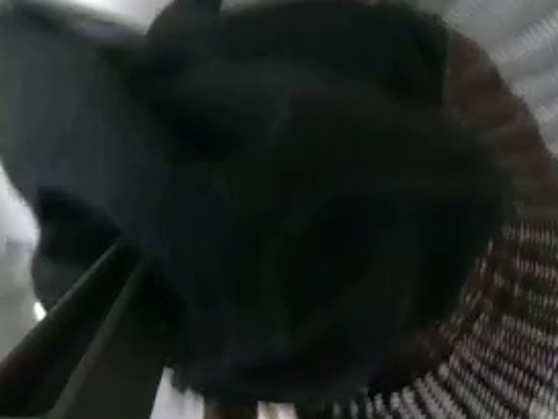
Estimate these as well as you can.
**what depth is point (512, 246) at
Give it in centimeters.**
Its depth is about 58.5 centimeters.

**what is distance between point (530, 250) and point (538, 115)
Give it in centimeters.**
My estimate is 13.3 centimeters.

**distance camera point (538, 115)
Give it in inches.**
Point (538, 115) sits about 19.4 inches away.

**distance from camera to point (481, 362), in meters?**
I'd say 0.594 meters.

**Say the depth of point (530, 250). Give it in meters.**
It's 0.564 meters away.

